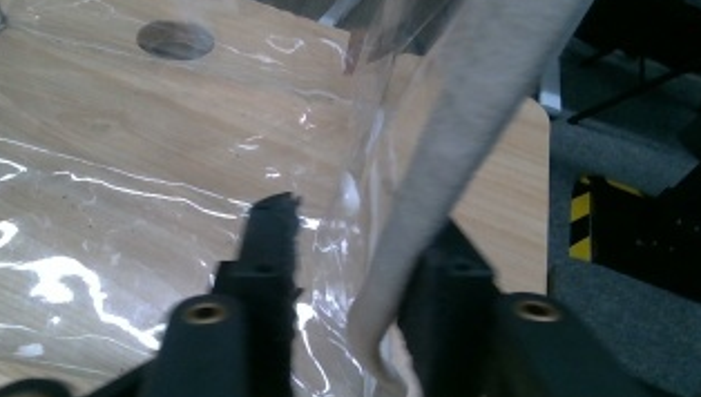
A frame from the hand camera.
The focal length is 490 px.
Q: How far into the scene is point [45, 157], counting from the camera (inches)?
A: Approx. 8.7 in
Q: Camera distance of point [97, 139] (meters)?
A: Approx. 0.236 m
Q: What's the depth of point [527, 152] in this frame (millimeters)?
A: Approx. 321 mm
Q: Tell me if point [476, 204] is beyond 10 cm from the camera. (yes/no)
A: Yes
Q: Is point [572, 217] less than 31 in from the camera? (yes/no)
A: No
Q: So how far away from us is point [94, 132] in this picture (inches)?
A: Approx. 9.4 in
